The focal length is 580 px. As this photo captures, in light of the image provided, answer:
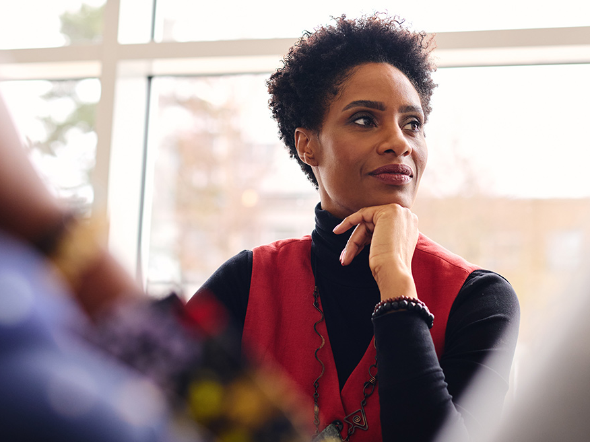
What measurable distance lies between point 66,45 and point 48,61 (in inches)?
3.6

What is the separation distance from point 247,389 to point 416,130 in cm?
97

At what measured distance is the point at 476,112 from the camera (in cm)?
196

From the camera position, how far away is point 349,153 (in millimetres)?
1078

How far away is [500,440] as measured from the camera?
0.71 ft

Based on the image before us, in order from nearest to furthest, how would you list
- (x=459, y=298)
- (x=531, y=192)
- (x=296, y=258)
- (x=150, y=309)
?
(x=150, y=309) < (x=459, y=298) < (x=296, y=258) < (x=531, y=192)

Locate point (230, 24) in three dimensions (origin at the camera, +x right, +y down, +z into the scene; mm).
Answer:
(-243, -744, 2215)

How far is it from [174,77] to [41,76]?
1.67 ft

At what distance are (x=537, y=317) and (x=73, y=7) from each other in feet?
7.65

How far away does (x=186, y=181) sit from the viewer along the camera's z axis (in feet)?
7.42

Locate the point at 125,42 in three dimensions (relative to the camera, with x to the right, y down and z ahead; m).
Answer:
(-0.64, -0.67, 2.21)

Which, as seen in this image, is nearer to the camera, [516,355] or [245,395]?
[245,395]

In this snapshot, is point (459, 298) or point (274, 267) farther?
point (274, 267)

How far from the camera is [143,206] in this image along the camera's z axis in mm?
2278

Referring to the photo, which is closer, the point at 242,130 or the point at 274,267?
the point at 274,267

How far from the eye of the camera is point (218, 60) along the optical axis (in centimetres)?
212

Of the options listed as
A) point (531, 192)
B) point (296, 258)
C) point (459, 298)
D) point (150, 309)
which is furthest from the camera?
point (531, 192)

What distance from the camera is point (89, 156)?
2.11 metres

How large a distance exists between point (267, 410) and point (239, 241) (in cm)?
189

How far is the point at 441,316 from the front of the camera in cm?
92

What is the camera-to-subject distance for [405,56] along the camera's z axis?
1222 mm

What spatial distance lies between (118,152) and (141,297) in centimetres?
203

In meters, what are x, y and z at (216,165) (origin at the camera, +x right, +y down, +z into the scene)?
(-0.30, -0.21, 2.23)
